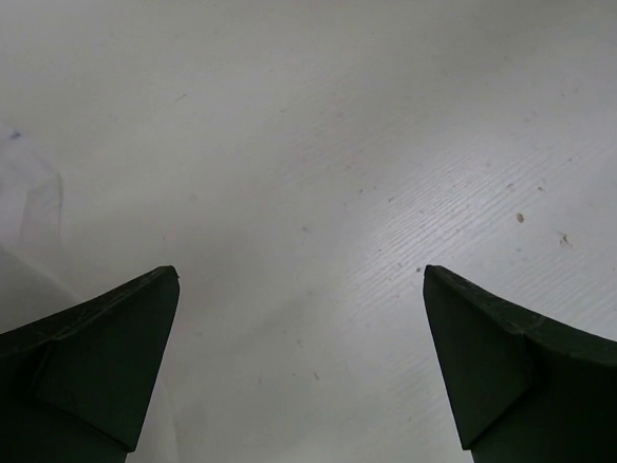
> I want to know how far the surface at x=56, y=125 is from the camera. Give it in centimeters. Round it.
32 centimeters from the camera.
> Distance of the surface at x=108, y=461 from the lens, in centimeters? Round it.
It's roughly 10 centimeters from the lens.
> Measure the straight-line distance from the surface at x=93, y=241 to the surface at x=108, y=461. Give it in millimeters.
Around 203 millimeters, point to point.
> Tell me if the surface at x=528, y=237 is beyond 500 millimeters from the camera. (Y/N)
N
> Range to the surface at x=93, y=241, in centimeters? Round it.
It's roughly 28 centimeters from the lens.
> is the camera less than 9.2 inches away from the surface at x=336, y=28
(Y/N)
N
